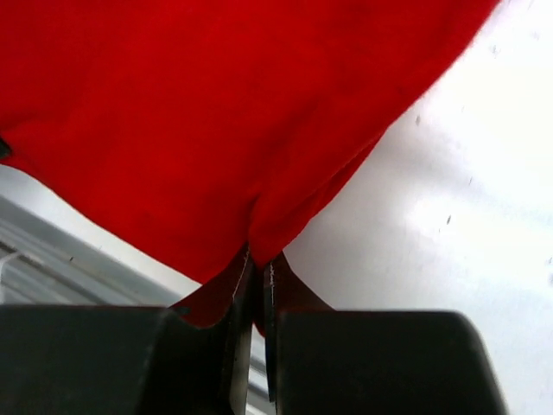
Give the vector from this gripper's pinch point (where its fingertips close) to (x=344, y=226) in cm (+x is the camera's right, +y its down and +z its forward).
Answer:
(3.7, -1.0, 0.5)

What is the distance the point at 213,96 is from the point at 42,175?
97mm

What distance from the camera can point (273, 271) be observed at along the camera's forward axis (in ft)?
0.347

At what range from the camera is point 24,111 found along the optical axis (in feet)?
0.507

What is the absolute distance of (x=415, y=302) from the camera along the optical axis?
6.06 inches

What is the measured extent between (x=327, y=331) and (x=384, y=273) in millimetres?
131

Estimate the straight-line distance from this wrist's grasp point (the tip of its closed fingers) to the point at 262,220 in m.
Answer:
0.024

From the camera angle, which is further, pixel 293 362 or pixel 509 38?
pixel 509 38

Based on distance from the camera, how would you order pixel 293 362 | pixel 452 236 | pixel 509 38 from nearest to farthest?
pixel 293 362 → pixel 509 38 → pixel 452 236

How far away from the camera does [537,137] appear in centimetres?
12.5

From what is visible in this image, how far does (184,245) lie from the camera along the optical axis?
155mm

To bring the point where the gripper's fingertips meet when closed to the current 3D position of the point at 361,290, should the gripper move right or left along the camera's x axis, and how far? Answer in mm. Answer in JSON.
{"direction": "right", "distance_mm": 46}

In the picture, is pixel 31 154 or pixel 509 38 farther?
pixel 31 154

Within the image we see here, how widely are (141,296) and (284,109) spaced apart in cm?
14.1

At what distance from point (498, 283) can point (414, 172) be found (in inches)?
2.33

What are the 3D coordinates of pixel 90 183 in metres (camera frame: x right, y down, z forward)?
(-0.089, -0.014, 0.160)

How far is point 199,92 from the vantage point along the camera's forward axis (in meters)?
0.139

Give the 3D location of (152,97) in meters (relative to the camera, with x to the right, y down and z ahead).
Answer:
(-0.054, -0.050, 0.145)

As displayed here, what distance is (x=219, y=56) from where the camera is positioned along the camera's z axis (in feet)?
0.439

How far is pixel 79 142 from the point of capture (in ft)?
0.507

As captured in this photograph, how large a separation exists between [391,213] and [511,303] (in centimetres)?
6.3

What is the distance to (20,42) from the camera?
0.151 metres

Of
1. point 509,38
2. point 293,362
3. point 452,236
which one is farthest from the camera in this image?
point 452,236

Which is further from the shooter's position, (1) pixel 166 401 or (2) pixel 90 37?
(2) pixel 90 37

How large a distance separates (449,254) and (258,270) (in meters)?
0.087

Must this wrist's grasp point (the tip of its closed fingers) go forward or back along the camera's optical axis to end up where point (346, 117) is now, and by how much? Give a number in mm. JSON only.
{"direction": "back", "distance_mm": 23}

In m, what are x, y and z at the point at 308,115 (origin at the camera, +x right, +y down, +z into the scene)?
(0.012, -0.037, 0.130)
